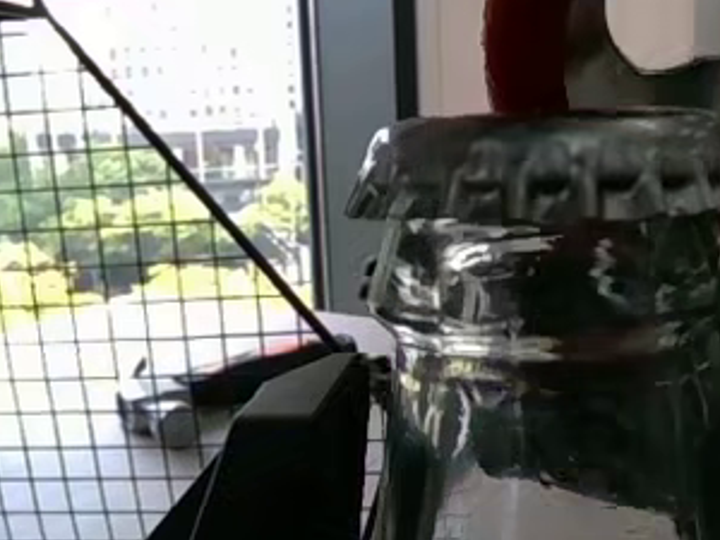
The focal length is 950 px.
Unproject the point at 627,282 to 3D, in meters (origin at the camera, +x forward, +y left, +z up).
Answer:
(0.075, -0.022, -0.001)

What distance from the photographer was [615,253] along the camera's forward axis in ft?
0.247

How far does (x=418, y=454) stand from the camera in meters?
0.084

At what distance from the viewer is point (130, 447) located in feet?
1.597

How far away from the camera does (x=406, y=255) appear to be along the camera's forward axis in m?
0.082

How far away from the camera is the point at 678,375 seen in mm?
77

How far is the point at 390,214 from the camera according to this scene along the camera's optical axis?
0.084m

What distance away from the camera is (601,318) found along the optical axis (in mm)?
76

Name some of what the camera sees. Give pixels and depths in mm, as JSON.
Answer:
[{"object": "crimped metal cap", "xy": [553, 169], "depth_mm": 75}]

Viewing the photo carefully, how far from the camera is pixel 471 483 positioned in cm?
7.9

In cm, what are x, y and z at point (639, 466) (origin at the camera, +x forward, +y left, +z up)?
(7.6, -2.3, -1.6)
